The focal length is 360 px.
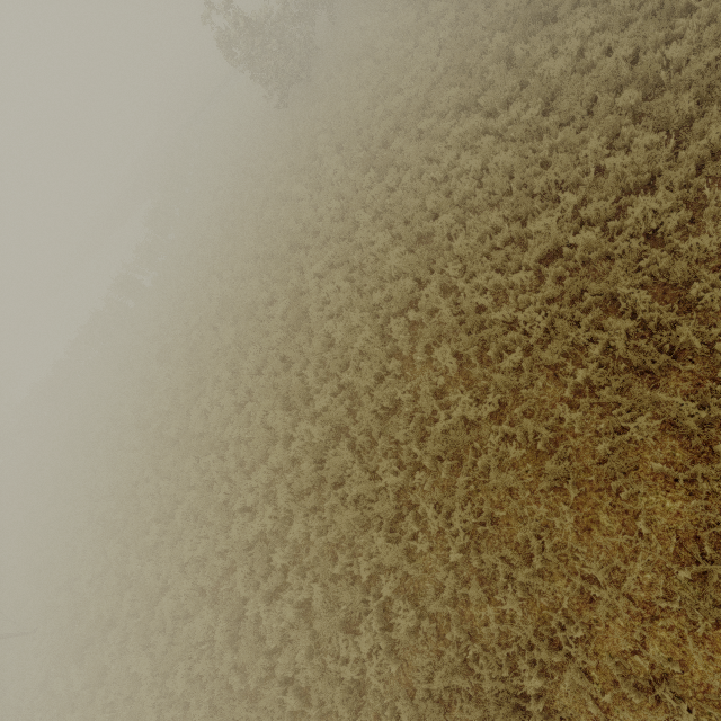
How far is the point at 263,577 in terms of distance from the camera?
9.28m

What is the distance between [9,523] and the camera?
906 inches

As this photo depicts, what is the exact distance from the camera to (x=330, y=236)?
527 inches

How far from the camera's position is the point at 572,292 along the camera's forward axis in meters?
6.71

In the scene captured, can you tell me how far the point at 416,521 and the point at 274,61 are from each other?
73.0 feet

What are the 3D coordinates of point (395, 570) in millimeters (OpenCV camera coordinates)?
(720, 4262, 7312)

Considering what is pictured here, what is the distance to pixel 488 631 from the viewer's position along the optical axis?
590 cm

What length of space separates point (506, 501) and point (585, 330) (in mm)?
3510

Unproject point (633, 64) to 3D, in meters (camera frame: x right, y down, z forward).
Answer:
(6.33, -6.86, 8.36)

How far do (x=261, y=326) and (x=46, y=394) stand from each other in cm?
2505

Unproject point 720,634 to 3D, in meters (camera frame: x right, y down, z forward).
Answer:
(4.50, 3.43, 4.51)

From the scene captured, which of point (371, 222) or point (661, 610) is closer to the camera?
point (661, 610)

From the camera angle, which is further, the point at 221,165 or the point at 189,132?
the point at 189,132

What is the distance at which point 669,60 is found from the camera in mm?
7848

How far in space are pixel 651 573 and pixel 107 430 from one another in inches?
907

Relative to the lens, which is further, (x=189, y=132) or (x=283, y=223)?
(x=189, y=132)

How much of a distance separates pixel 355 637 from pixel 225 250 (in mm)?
16842

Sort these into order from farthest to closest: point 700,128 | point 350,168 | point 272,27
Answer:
point 272,27 > point 350,168 > point 700,128

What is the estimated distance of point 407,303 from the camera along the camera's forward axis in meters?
9.79

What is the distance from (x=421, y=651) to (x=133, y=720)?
30.1ft

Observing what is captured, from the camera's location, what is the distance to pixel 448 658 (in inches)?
236

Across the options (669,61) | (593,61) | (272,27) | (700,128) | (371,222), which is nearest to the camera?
(700,128)
